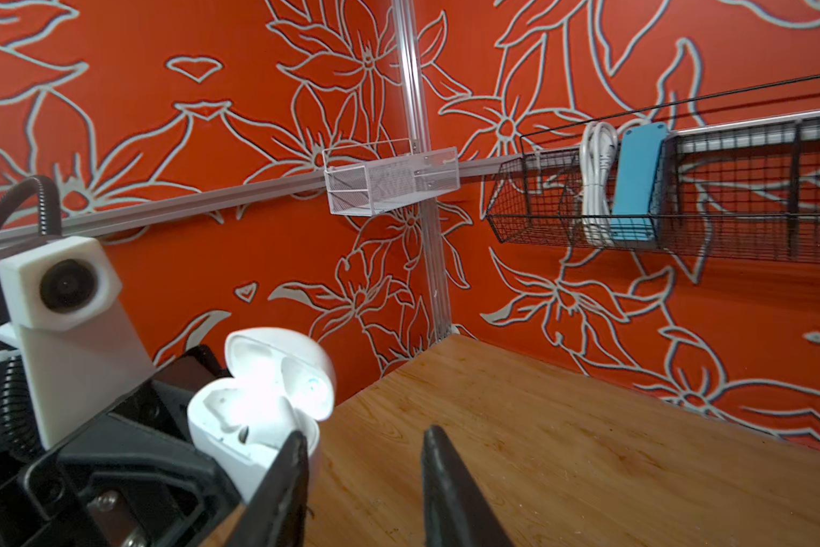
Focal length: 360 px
Q1. The gripper must shift which way to line up with the white charging case at pixel <279, 365>, left or right? Use a full sentence.
A1. To bring the tool in line with the white charging case at pixel <279, 365>, nudge it left.

Q2. What is the forward (approach-axis) distance from the jaw tips to the white charging case at pixel <279, 365>? Use a full sentence.
A2. Looking down the gripper's axis, the fingertips are behind the white charging case at pixel <279, 365> by 1.3 in.

